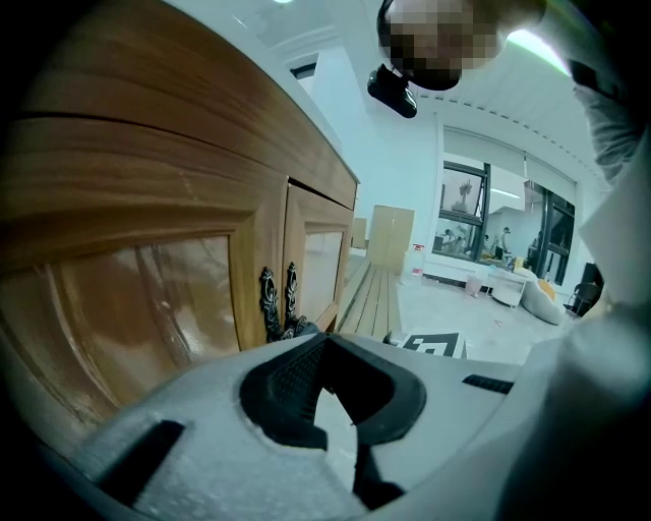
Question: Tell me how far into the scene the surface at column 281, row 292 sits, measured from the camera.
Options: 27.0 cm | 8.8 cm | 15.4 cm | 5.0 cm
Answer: 15.4 cm

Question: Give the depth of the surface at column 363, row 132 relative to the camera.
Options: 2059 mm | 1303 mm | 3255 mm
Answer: 2059 mm

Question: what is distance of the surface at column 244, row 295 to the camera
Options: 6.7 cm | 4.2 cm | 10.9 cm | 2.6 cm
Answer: 10.9 cm

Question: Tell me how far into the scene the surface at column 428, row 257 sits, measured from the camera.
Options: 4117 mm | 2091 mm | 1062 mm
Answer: 2091 mm

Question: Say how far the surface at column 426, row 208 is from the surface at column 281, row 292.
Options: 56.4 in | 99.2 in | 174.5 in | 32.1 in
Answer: 99.2 in

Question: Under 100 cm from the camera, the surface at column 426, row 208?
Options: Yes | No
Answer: No

